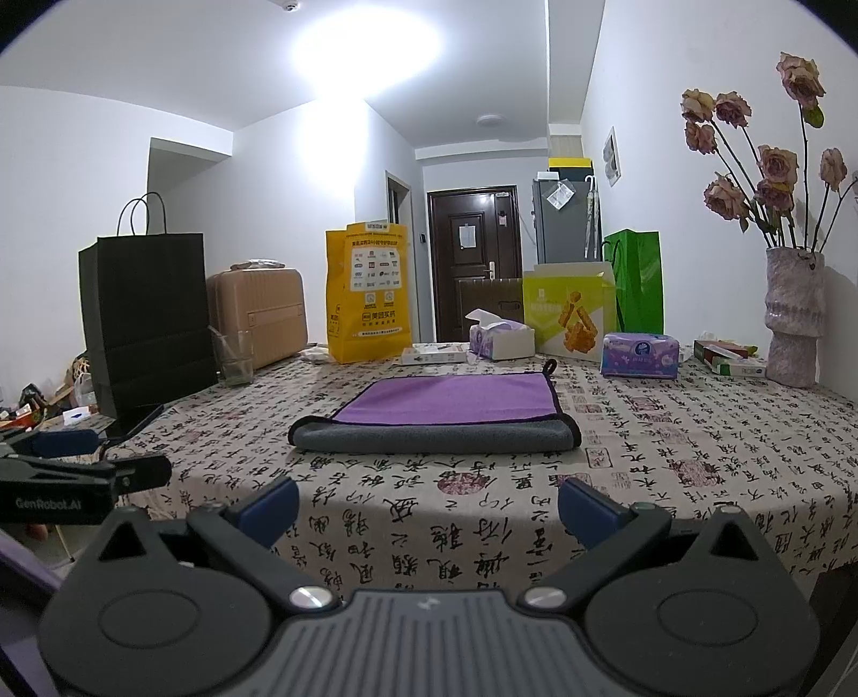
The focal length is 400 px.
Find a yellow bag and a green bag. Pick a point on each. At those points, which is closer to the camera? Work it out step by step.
Yellow bag: pixel (368, 284), depth ≈ 81.2 cm
Green bag: pixel (633, 252), depth ≈ 69.3 cm
Comparison: 69.3 < 81.2
Answer: green bag
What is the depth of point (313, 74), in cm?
233.7
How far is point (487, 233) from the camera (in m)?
4.778
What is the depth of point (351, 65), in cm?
227.7
